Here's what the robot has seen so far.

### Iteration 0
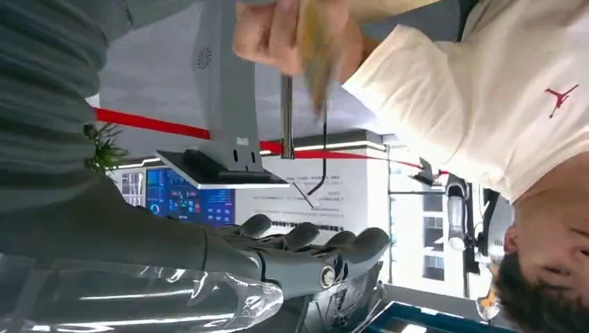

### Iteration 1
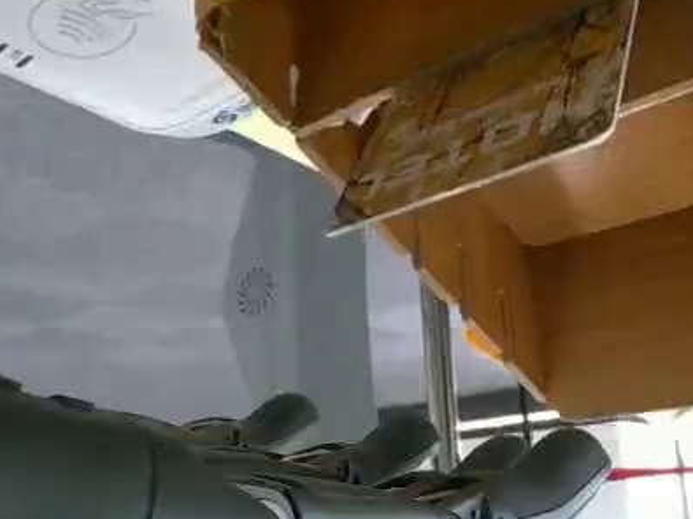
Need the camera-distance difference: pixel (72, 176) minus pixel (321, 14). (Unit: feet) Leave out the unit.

6.3

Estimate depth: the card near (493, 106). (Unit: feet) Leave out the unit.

0.4

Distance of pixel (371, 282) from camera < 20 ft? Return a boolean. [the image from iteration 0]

true

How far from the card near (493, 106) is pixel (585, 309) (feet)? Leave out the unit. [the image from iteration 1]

0.4

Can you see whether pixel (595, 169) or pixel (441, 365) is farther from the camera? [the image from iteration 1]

pixel (441, 365)

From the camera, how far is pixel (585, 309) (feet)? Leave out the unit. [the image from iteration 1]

0.8

